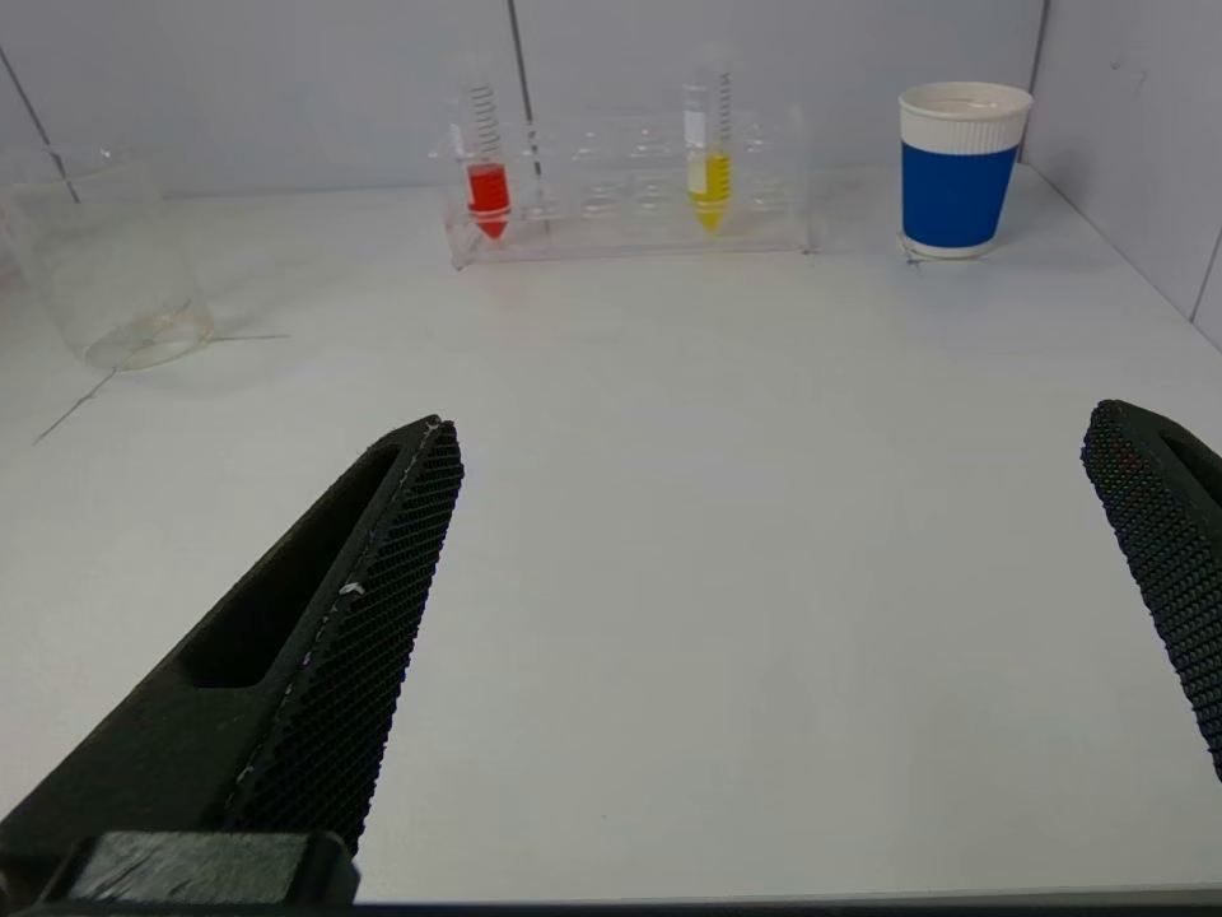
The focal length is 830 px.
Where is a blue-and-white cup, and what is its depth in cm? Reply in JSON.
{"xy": [937, 201], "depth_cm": 50.4}
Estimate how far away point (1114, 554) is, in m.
0.309
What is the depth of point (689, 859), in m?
0.223
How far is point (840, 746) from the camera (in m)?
0.248
